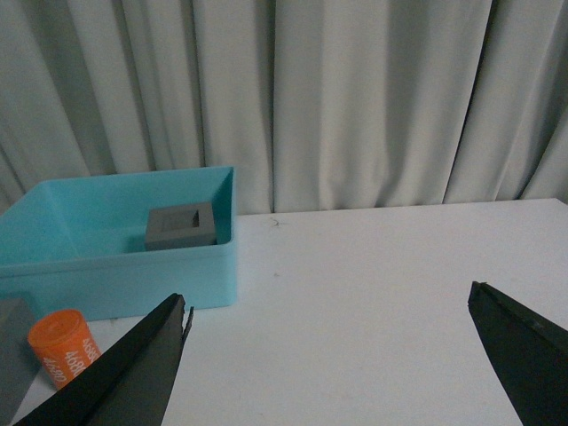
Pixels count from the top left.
**Question:** The orange cylinder at 59,339 within 45cm of the fingers' ends?
a) No
b) Yes
**Answer:** b

